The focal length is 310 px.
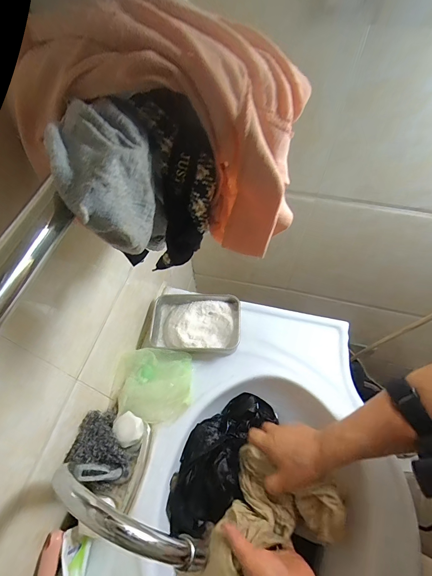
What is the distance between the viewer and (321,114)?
399mm

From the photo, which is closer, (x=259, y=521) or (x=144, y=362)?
(x=259, y=521)

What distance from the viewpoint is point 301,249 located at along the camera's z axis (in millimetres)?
646

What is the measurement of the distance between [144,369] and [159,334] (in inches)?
2.69

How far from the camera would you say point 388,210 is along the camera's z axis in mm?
500

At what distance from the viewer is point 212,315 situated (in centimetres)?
53.5

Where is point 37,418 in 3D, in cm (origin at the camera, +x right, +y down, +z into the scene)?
(-17.8, 13.0, 30.6)

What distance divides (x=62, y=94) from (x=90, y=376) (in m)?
0.338

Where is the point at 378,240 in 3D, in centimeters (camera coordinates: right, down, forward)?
(30.1, -8.7, 56.8)

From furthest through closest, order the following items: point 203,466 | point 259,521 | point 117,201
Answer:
point 203,466
point 259,521
point 117,201

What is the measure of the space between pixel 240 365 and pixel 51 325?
0.306 meters

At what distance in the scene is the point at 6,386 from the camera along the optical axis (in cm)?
25.9

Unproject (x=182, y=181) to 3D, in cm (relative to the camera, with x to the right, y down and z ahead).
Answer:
(-1.9, -6.0, 17.2)

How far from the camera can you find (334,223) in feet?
1.815

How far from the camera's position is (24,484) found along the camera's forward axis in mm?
311

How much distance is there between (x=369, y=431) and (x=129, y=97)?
1.259ft

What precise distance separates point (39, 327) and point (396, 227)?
55.0cm

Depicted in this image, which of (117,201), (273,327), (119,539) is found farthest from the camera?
(273,327)

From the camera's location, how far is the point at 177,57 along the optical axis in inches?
5.49

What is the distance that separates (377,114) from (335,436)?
1.308 feet

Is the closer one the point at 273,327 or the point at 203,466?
the point at 203,466

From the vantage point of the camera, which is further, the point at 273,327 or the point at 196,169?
the point at 273,327

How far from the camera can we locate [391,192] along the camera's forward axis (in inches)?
18.57
